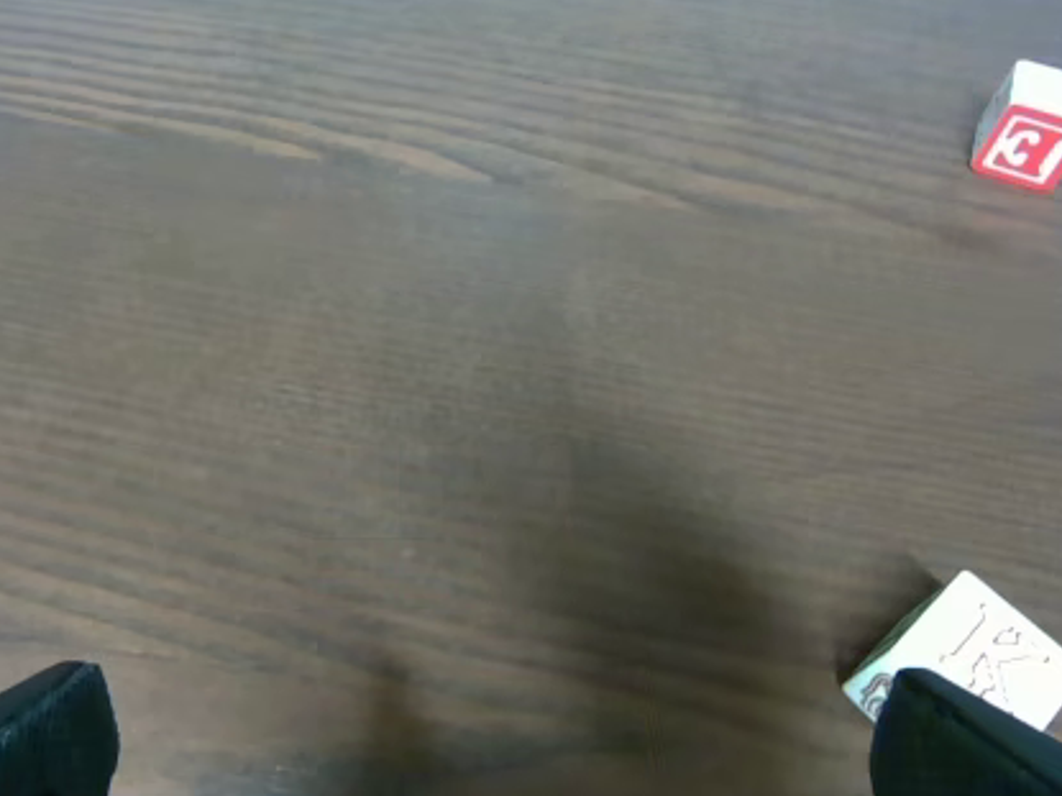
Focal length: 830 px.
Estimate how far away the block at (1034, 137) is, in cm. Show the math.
Actual span ≈ 4.2 cm
Edge pixels: (1019, 186), (1055, 69)
Apparent span = √((1055 − 1019)² + (186 − 69)²) = 122 px
Distance from the camera = focal length × actual span / apparent span = 830 × 4.2 / 122 = 28.6 cm
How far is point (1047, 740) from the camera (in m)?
0.074
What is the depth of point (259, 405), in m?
0.236
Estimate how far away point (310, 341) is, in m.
0.250
